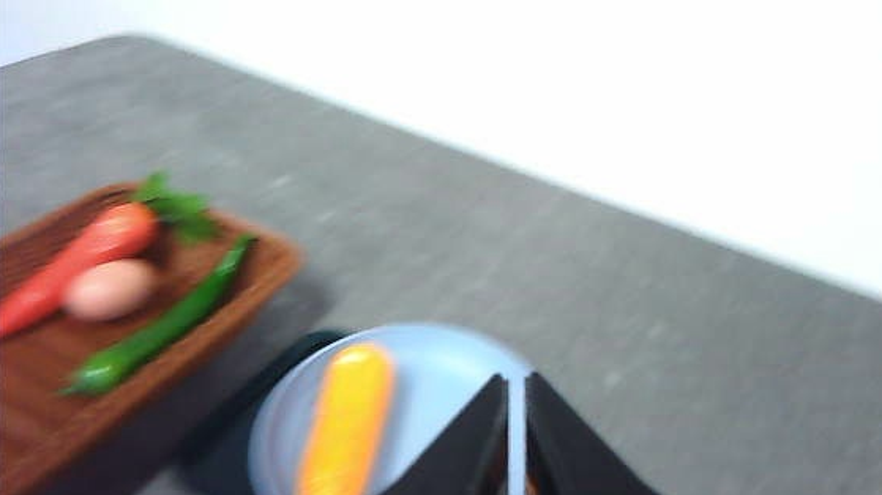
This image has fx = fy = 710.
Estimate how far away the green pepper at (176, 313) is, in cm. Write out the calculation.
True size ~ 14.9 cm
Edges: (78, 393), (242, 261)
Size in pixels = sqrt((242 - 78)**2 + (393 - 261)**2) = 211 px
Depth = focal length * true size / size in pixels = 710 * 14.9 / 211 = 50.1 cm
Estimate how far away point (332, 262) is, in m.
0.663
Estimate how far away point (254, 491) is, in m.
0.450
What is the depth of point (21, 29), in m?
1.116
